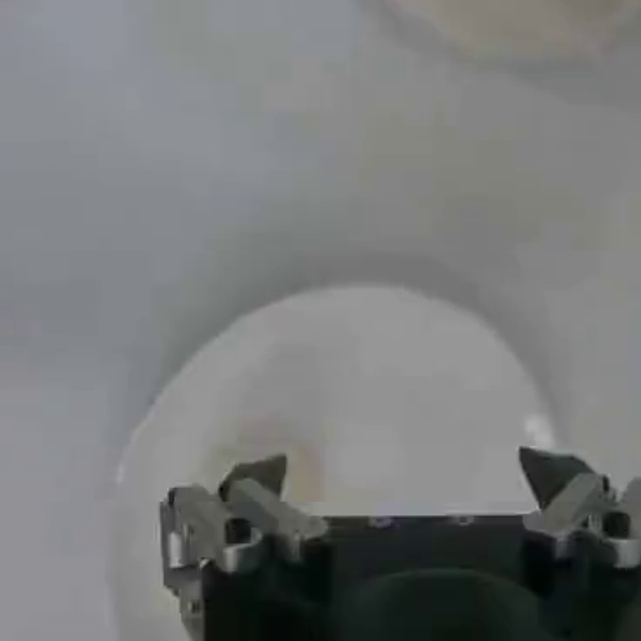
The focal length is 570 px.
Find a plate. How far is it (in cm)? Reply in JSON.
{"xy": [359, 401], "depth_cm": 38.2}
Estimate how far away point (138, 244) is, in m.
0.332
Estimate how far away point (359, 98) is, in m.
0.376
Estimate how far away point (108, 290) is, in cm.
32.8
